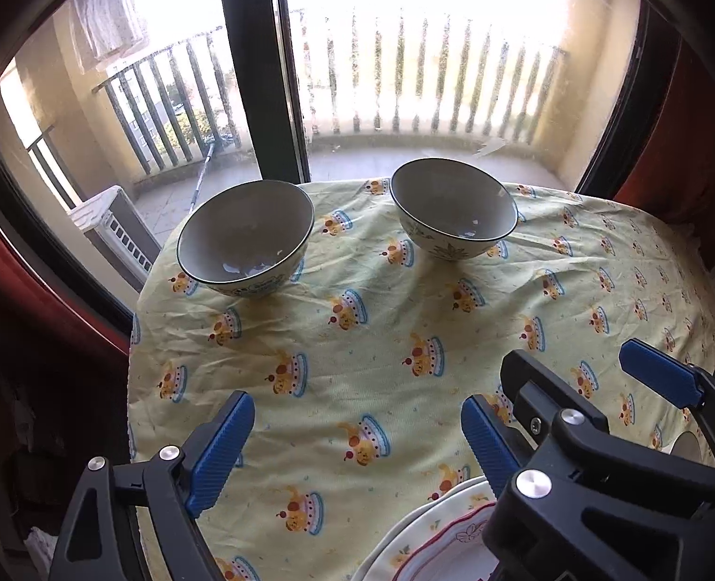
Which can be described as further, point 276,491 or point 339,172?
point 339,172

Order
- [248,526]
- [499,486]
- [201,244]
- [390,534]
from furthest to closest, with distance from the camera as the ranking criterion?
[201,244]
[248,526]
[390,534]
[499,486]

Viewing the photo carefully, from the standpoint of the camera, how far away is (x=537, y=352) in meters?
0.231

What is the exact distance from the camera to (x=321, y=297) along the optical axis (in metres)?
0.264

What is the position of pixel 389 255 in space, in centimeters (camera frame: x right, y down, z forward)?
(3.3, -3.5, 28.9)

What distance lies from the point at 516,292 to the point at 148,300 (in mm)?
384

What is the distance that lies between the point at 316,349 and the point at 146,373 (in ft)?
0.569

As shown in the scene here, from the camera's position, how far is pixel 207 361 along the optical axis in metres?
0.227

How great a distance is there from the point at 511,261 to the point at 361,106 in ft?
5.935

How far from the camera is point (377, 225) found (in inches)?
12.22

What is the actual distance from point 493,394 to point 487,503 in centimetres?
9.6

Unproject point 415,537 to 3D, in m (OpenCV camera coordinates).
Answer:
(0.036, 0.148, 0.124)

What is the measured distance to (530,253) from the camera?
299 mm

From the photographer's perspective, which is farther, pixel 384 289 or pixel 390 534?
pixel 384 289

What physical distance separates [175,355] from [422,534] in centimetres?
25.2

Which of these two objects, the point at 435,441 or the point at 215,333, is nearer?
the point at 435,441

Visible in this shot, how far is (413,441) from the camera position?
194 mm

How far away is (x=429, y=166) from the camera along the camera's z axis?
0.280m

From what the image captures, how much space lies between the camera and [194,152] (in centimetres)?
170.2

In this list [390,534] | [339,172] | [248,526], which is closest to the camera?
[390,534]

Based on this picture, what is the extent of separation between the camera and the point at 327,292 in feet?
0.873

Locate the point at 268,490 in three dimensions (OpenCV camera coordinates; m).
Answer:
(-0.068, 0.150, 0.171)

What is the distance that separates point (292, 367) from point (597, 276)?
15.18 inches
